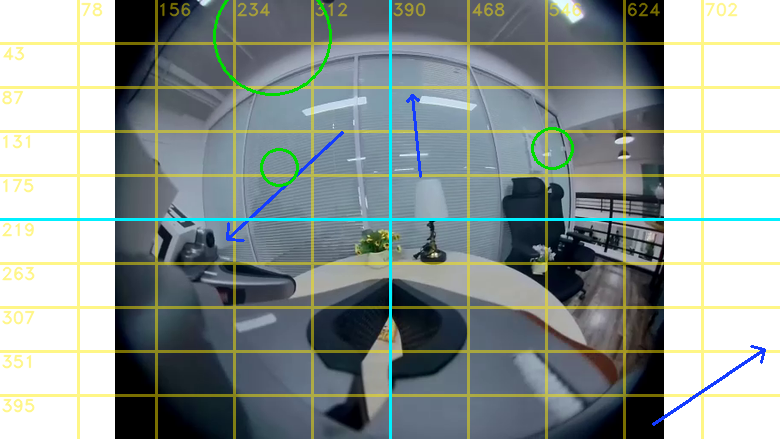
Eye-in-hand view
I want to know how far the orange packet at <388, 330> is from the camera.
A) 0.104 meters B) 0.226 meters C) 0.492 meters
B
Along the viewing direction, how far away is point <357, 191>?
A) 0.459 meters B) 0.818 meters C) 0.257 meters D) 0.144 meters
B
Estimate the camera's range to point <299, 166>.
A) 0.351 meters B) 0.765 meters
B
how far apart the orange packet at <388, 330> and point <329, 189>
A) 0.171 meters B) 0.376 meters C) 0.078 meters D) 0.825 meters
D
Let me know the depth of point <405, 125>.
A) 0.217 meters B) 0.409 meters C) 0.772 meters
C
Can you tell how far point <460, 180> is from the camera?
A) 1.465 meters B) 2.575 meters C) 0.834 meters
C
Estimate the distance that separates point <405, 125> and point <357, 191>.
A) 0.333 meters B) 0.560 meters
B
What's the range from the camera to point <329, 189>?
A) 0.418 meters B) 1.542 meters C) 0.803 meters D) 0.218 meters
C
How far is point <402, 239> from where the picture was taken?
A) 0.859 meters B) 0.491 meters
A
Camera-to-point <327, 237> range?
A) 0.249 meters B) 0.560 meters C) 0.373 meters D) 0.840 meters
D
